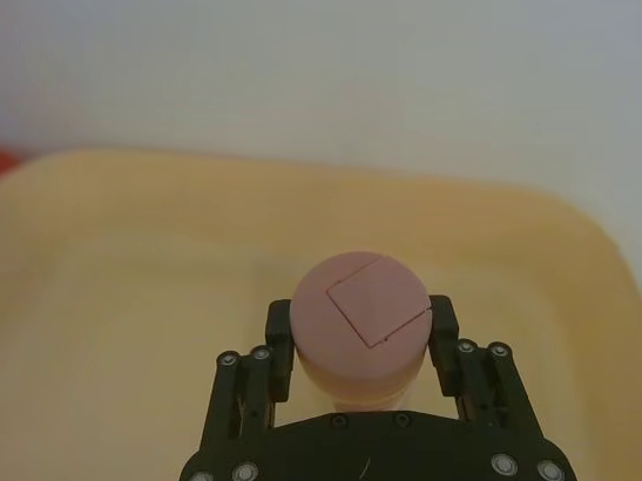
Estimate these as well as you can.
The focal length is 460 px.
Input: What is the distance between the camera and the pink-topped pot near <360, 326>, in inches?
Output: Close to 6.2 in.
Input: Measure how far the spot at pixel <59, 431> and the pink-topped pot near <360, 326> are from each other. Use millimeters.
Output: Just about 201 mm.
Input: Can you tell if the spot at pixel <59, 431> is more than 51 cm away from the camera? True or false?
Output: false
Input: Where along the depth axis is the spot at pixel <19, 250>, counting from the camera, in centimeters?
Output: Roughly 28.8 cm.
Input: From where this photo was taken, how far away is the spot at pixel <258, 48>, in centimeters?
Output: Around 22.5 cm.
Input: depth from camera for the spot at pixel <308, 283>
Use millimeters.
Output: Roughly 168 mm.
